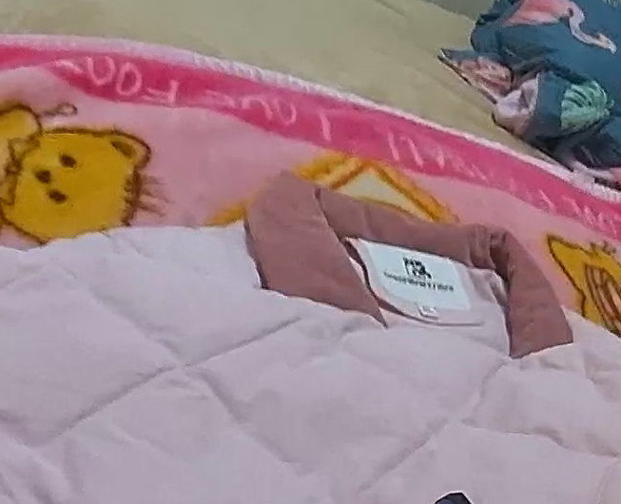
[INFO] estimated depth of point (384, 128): 0.608 m.
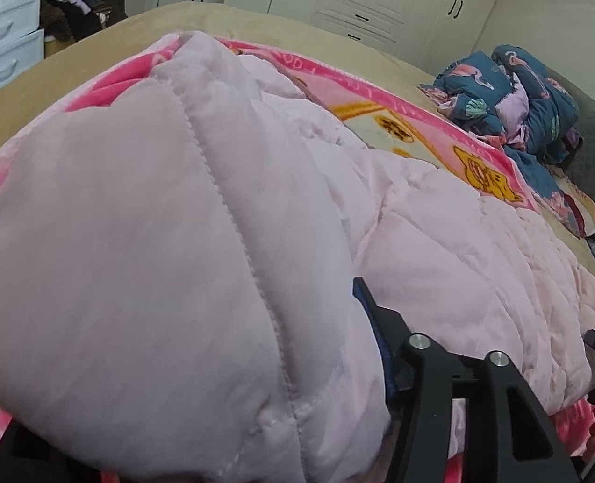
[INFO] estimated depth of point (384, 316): 0.089 m.
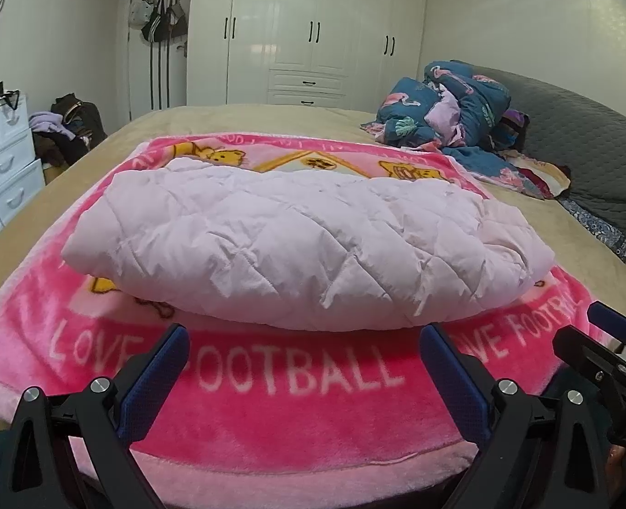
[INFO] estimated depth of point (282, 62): 2.230 m.
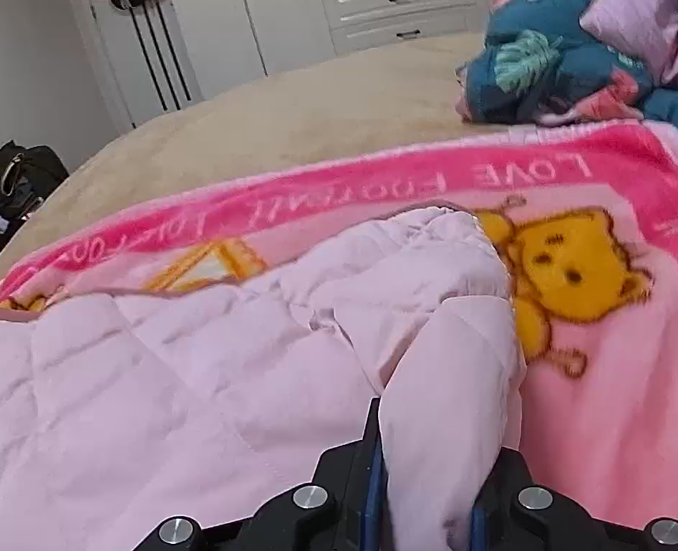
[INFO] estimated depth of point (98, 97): 2.780 m.
